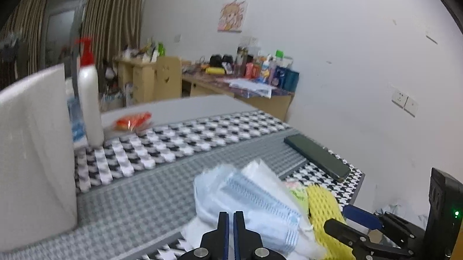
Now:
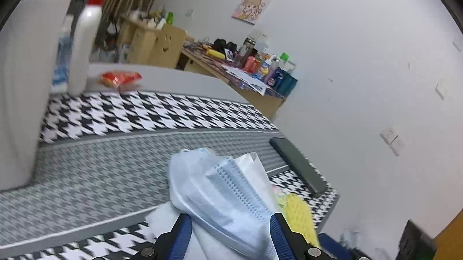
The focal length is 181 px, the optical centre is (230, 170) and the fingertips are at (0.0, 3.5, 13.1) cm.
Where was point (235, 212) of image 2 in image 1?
[251, 213]
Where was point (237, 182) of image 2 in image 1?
[246, 187]
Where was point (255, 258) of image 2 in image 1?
[279, 249]
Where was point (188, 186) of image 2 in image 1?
[208, 201]
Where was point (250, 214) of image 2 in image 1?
[266, 211]
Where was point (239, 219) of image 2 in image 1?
[256, 217]
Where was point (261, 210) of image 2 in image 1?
[276, 206]
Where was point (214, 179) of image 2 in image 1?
[226, 190]
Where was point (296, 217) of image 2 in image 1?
[319, 205]
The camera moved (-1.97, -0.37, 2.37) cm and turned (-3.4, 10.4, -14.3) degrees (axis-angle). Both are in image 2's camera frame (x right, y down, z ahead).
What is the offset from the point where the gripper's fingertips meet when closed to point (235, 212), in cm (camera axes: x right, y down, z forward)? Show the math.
Match in image 1: (251, 213)
Lens distortion: small
Without the rotation = (251, 213) rotated by (3.4, -10.4, 14.3) degrees = (208, 202)
Disparity in x = 208 - 235 = -27 px
Pixels from centre = 208 - 230 = -22 px
Depth = (focal length * move right - pixels from centre * move ahead) / disparity = (181 * (-1.97) - (-22) * 2.37) / (-27) = (-356.57 - (-52.14)) / (-27) = -304.43 / (-27) = 11.3 cm
Right of the camera = (x - centre x) * depth / focal length = (235 - 230) * 11.3 / 181 = 0.3 cm
Down from the camera = (y - centre y) * depth / focal length = (212 - 170) * 11.3 / 181 = 2.6 cm
Offset = (right, down, depth) - fingertips = (0.3, 2.6, 11.3) - (0.0, 3.5, 13.1) = (0.3, -0.9, -1.8) cm
Would closing now pinch that exact spot? maybe
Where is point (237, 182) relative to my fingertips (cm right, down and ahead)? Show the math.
Match in image 1: (246, 187)
Lens distortion: small
Without the rotation = (246, 187) rotated by (3.4, -10.4, 14.3) degrees = (210, 176)
Disparity in x = 210 - 237 = -27 px
Pixels from centre = 210 - 230 = -20 px
Depth = (focal length * move right - pixels from centre * move ahead) / disparity = (181 * (-1.97) - (-20) * 2.37) / (-27) = (-356.57 - (-47.4)) / (-27) = -309.17 / (-27) = 11.5 cm
Right of the camera = (x - centre x) * depth / focal length = (237 - 230) * 11.5 / 181 = 0.4 cm
Down from the camera = (y - centre y) * depth / focal length = (182 - 170) * 11.5 / 181 = 0.8 cm
Offset = (right, down, depth) - fingertips = (0.4, 0.8, 11.5) - (0.0, 3.5, 13.1) = (0.4, -2.7, -1.6) cm
Would closing now pinch that exact spot? no
